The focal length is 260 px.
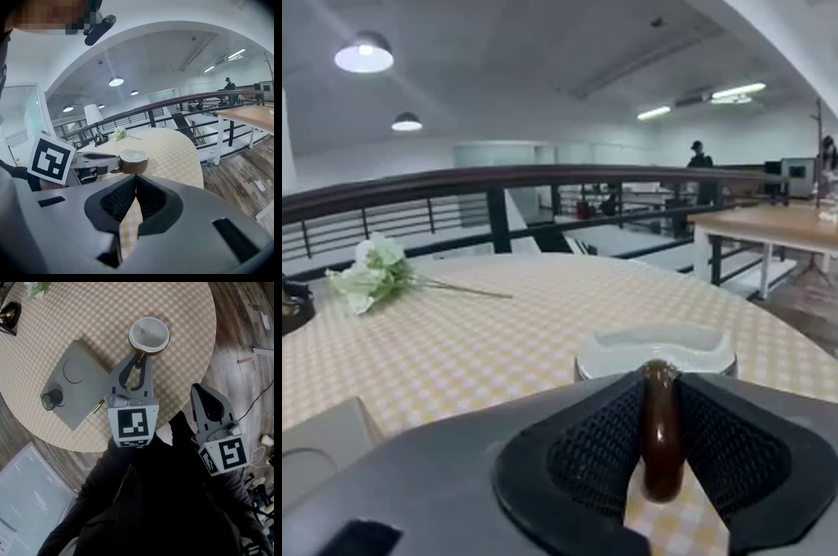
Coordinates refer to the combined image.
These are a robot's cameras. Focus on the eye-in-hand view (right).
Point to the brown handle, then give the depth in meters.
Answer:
[658,433], 0.093 meters

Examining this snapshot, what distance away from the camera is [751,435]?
2.23 inches

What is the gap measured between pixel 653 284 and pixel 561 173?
2.292 ft

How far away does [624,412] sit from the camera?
9.1cm

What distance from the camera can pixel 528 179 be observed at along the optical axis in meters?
0.918

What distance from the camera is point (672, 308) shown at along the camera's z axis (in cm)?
33.3

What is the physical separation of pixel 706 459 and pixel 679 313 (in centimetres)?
26.3

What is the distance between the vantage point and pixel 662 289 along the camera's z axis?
1.287ft

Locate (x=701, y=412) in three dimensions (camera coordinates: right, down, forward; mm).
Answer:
(48, 52, 80)

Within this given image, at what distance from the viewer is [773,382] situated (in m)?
0.174

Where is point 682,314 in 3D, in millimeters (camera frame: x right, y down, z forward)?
(157, 52, 313)

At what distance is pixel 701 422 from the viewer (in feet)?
0.263

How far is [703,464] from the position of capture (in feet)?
0.260

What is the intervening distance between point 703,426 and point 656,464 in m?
0.028
